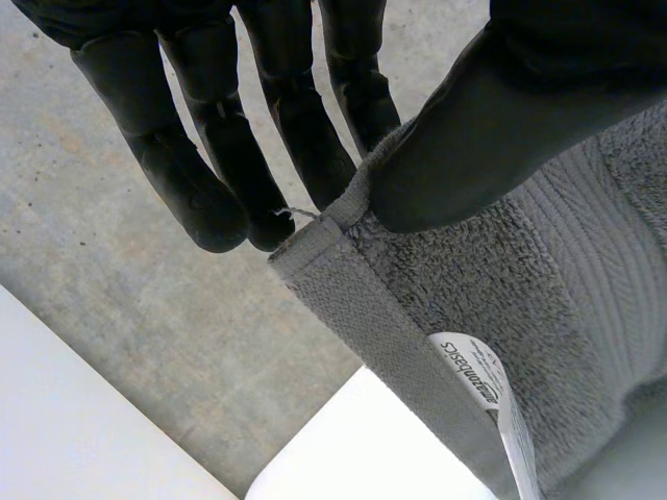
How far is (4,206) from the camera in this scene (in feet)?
1.992

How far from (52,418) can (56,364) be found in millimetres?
108

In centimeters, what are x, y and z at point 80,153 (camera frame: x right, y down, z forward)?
(-39.3, -15.5, 62.8)

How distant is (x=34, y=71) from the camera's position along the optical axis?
609mm

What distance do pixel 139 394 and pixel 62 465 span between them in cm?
20.8

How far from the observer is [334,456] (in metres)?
0.555

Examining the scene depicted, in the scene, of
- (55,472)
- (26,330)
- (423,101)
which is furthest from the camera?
(423,101)

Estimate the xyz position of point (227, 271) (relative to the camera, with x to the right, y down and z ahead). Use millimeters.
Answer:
(-178, 30, 682)

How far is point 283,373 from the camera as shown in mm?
702

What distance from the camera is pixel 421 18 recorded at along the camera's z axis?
0.755 metres

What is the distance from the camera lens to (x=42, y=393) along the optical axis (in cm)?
50.6

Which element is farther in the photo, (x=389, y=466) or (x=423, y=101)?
(x=423, y=101)

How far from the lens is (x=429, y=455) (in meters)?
0.418

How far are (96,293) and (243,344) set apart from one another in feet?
0.799

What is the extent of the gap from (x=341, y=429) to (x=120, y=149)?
21.61 inches

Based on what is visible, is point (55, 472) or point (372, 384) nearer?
point (55, 472)

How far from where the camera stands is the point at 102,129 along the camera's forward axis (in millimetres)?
634

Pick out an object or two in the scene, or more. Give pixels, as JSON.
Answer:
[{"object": "white label", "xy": [479, 392]}]
